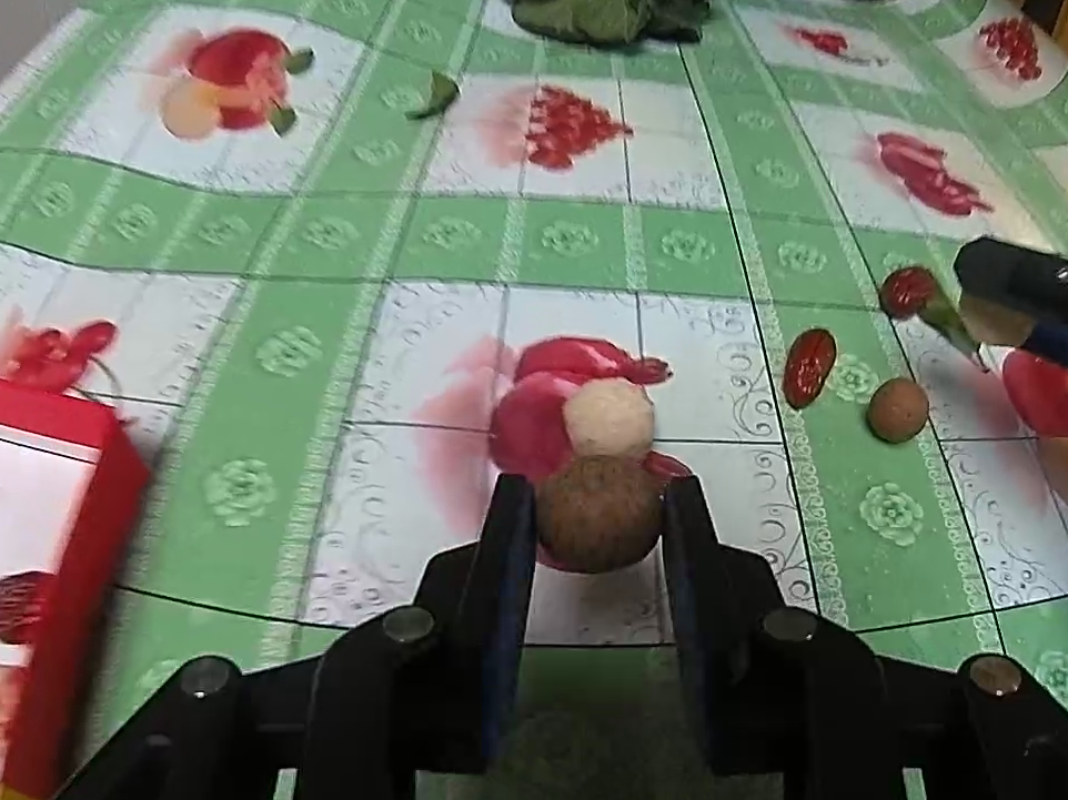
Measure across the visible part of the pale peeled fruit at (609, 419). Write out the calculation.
Actual size ~ 2.6 cm
Edges: (564, 419), (654, 419)
Size in the image = 654 - 564 = 90 px
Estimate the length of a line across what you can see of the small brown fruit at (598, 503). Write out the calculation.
Actual size ~ 2.0 cm
Edges: (598, 456), (598, 573)
Size in the image = 573 - 456 = 117 px
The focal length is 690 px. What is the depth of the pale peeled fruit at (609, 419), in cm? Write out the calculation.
Depth = focal length * actual size / size in the image = 690 * 2.6 / 90 = 19.9 cm
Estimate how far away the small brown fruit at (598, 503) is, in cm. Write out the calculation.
Depth = focal length * actual size / size in the image = 690 * 2.0 / 117 = 11.8 cm
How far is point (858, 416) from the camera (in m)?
0.227
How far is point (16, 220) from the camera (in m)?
0.230
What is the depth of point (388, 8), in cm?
39.0
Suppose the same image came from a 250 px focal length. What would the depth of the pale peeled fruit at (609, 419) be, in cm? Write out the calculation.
Depth = focal length * actual size / size in the image = 250 * 2.6 / 90 = 7.2 cm
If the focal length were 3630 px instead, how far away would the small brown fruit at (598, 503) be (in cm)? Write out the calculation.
Depth = focal length * actual size / size in the image = 3630 * 2.0 / 117 = 62.1 cm
